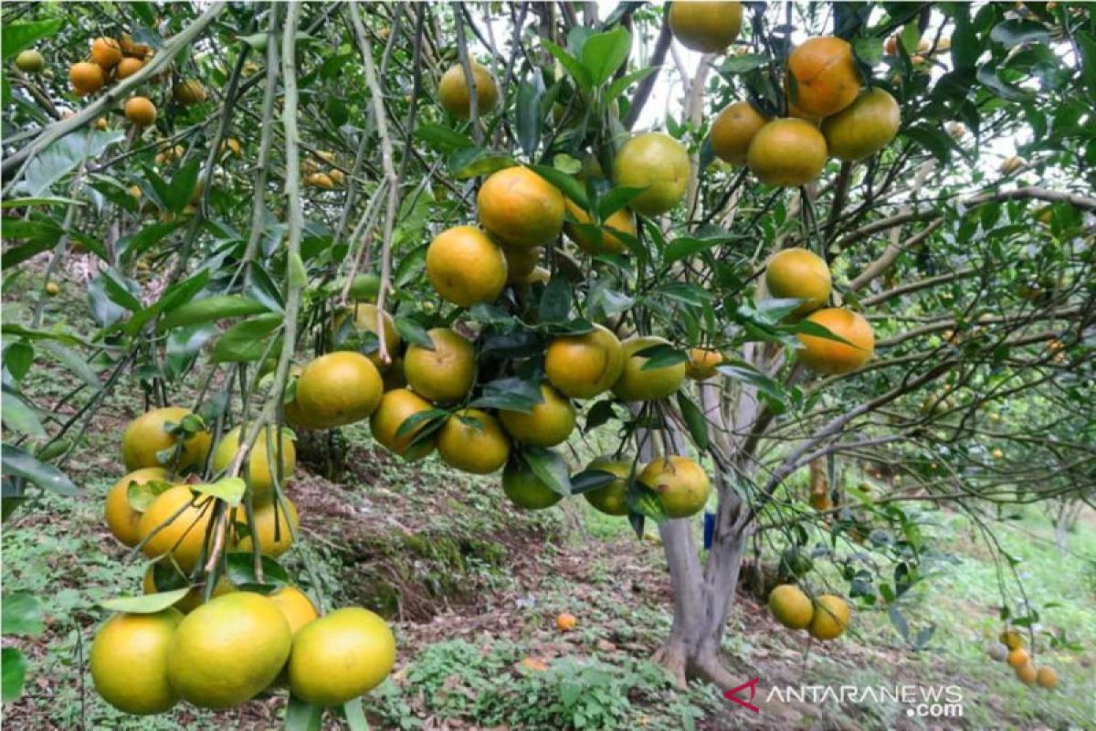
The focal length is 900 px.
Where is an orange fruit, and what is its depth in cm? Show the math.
Position in the image: (339, 389)
Edge pixels: (296, 402), (379, 376)
Apparent size = √((379 - 296)² + (402 - 376)²) = 87 px
Physical size ≈ 6.7 cm
Distance = focal length × physical size / apparent size = 900 × 6.7 / 87 = 69.3 cm
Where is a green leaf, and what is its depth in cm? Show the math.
Position in the image: (144, 602)
Edge pixels: (99, 605), (190, 589)
Apparent size = √((190 - 99)² + (605 - 589)²) = 92 px
Physical size ≈ 5.5 cm
Distance = focal length × physical size / apparent size = 900 × 5.5 / 92 = 53.8 cm
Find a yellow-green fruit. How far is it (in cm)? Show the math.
Position in the image: (229, 649)
Edge pixels: (174, 688), (281, 614)
Apparent size = √((281 - 174)² + (688 - 614)²) = 130 px
Physical size ≈ 7.6 cm
Distance = focal length × physical size / apparent size = 900 × 7.6 / 130 = 52.6 cm
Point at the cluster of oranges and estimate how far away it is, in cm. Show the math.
Position in the image: (231, 614)
Edge pixels: (132, 421), (314, 704)
Apparent size = √((314 - 132)² + (704 - 421)²) = 336 px
Physical size ≈ 21.0 cm
Distance = focal length × physical size / apparent size = 900 × 21.0 / 336 = 56.2 cm
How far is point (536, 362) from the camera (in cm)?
81.8
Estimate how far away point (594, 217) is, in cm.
76.6
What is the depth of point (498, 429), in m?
0.795
